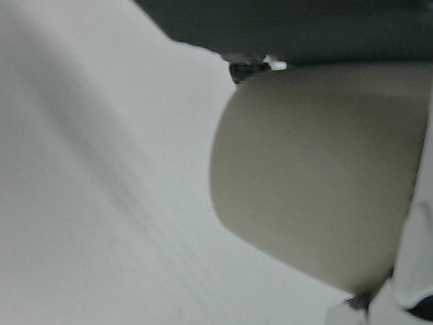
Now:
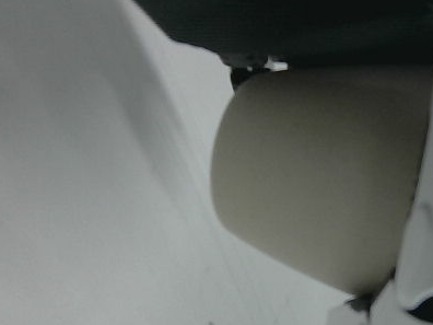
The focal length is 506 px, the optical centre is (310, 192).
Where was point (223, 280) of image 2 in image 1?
[197, 315]
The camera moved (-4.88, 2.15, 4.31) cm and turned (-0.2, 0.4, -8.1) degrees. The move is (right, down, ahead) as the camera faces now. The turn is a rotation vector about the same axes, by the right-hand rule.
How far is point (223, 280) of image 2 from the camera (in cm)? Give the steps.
Same point in image 1: (197, 315)
Lens distortion: small
Corrected for the turn = (197, 315) rotated by (0.2, -0.4, 8.1) degrees = (177, 296)
Parallax in x = 177 − 223 = -46 px
Pixels from centre = 177 − 310 = -133 px
Depth = (focal length × move right − pixels from centre × move ahead) ÷ parallax = (506 × (-4.88) − (-133) × 4.31) ÷ (-46) = (-2469.28 − (-573.23)) ÷ (-46) = -1896.05 ÷ (-46) = 41.2 cm
